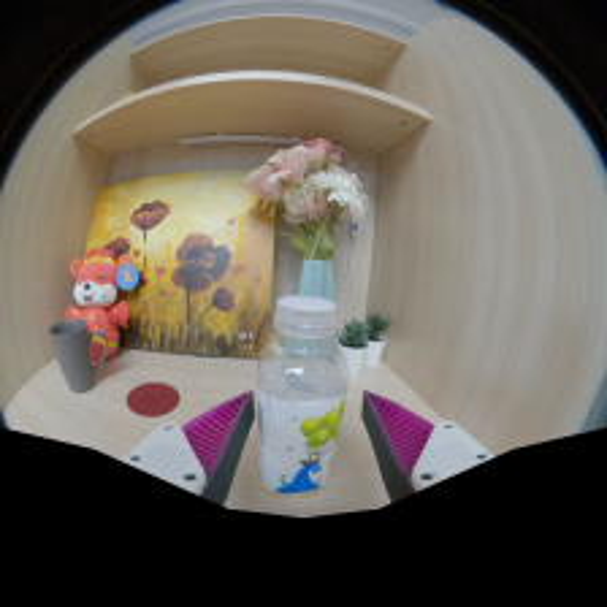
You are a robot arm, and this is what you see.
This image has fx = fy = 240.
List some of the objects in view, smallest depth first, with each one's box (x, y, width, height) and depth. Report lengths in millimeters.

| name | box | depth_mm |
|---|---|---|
| clear plastic bottle | [257, 295, 93, 201] | 136 |
| red round coaster | [127, 382, 52, 35] | 273 |
| pink flower bouquet | [247, 138, 122, 122] | 360 |
| blue vase | [295, 260, 41, 41] | 411 |
| small potted succulent | [339, 320, 30, 57] | 427 |
| yellow flower painting | [87, 171, 187, 187] | 437 |
| small potted succulent | [366, 312, 24, 54] | 461 |

